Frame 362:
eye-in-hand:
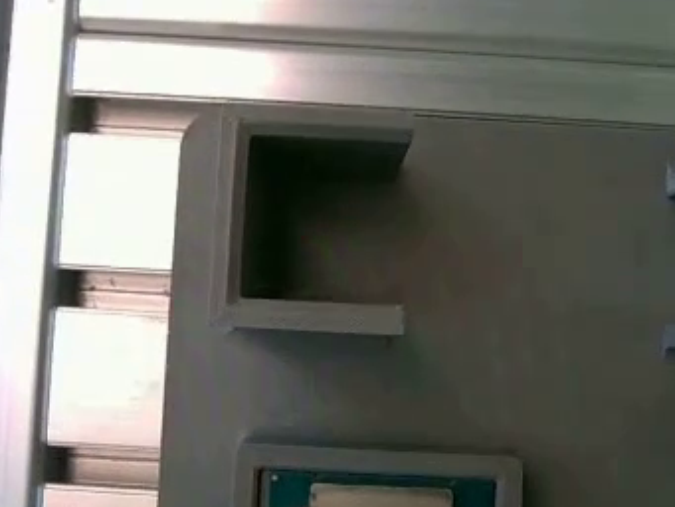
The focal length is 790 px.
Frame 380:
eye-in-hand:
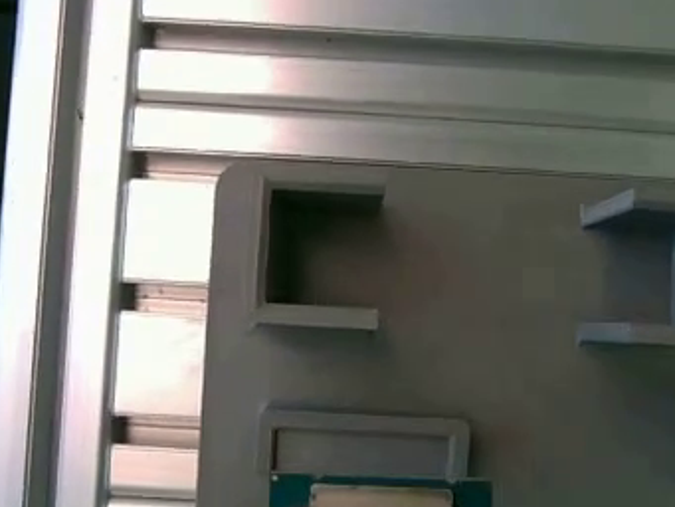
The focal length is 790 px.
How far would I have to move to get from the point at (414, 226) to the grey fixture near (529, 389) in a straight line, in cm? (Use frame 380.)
I'd say 5.8 centimeters.
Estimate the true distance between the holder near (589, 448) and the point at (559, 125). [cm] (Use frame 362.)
~7.1 centimeters
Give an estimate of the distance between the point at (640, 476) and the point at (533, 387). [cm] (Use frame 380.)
Roughly 4.0 centimeters in a straight line.
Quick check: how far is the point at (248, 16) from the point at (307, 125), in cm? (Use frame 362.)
Estimated: 5.8 centimeters.
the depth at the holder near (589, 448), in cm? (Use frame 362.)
Maybe 16.9 centimeters.
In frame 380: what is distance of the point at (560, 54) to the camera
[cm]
24.3 centimeters.
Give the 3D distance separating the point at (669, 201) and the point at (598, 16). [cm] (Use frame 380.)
Somewhere around 7.7 centimeters.
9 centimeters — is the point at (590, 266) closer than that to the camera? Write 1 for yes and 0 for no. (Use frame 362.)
0
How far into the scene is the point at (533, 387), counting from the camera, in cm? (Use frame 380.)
I'd estimate 22.8 centimeters.
